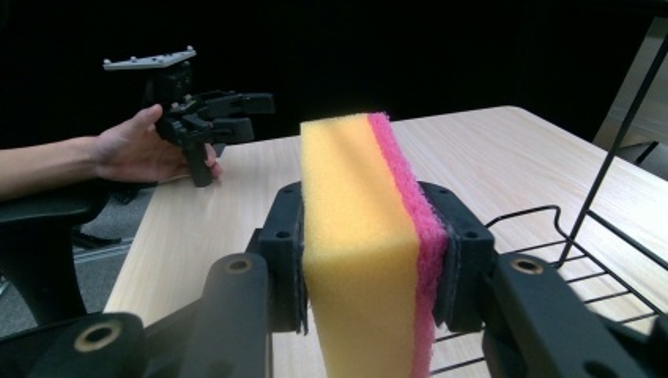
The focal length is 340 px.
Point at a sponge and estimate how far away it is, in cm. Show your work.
Location: (374, 230)
Edges: (304, 246), (444, 244)
Size in the image = √((444 − 304)² + (246 − 244)²) = 140 px
Physical size ≈ 2.9 cm
Distance = focal length × physical size / size in the image = 340 × 2.9 / 140 = 7.0 cm
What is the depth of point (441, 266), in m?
0.075
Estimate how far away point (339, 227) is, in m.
0.071
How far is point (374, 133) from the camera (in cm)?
9.6
